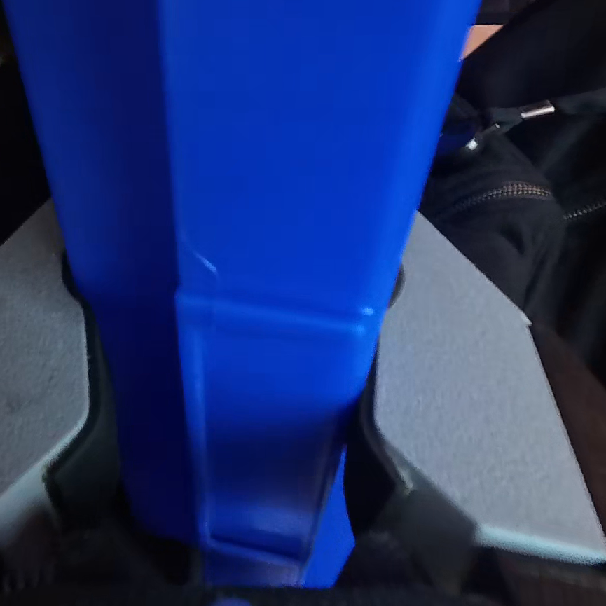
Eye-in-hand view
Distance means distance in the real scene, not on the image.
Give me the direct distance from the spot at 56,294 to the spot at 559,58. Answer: 32.2 cm.
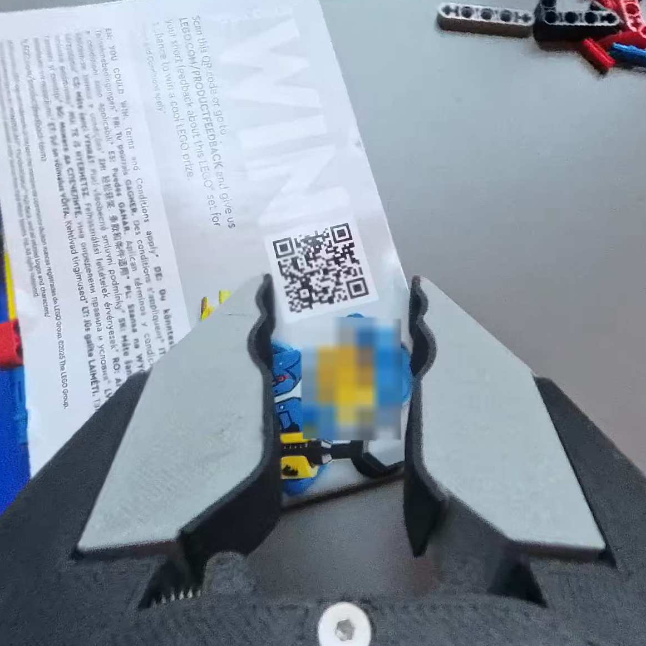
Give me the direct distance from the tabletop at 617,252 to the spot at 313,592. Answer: 15.5 cm.
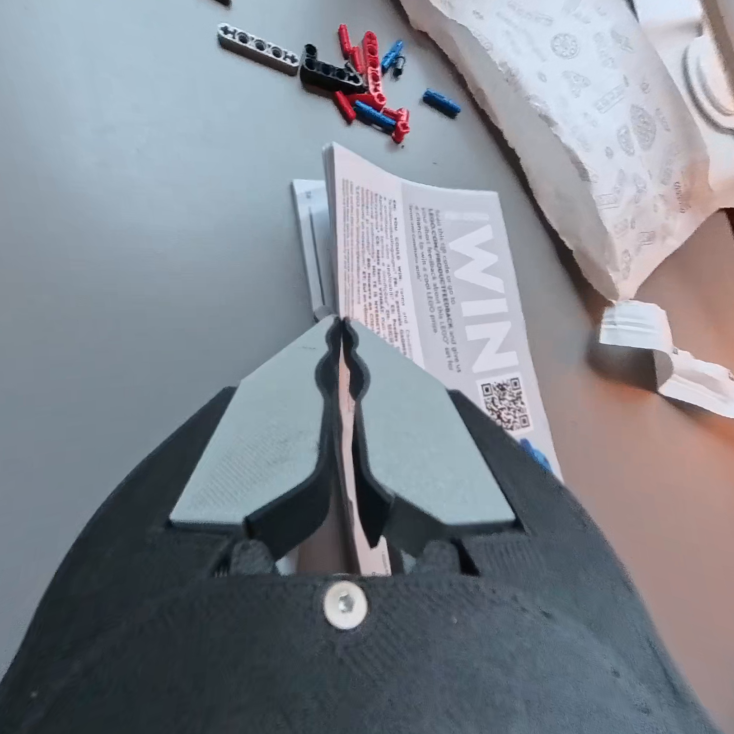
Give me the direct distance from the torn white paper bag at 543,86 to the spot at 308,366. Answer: 23.0 cm.
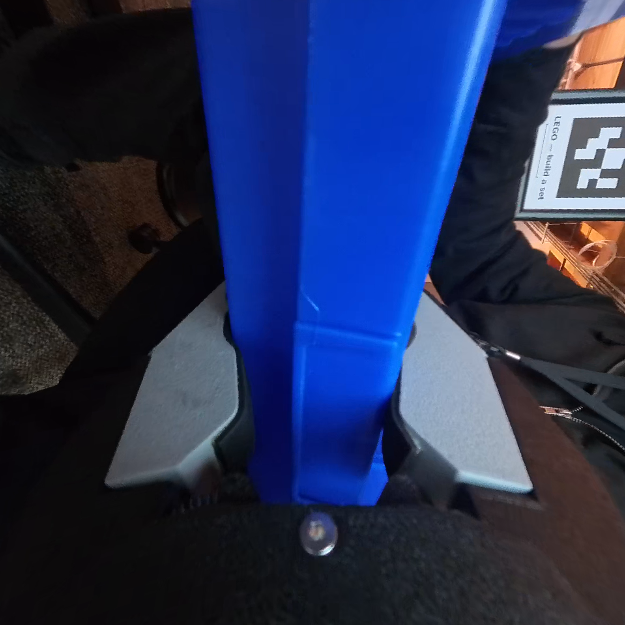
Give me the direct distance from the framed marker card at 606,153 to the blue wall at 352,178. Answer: 88.3 cm.
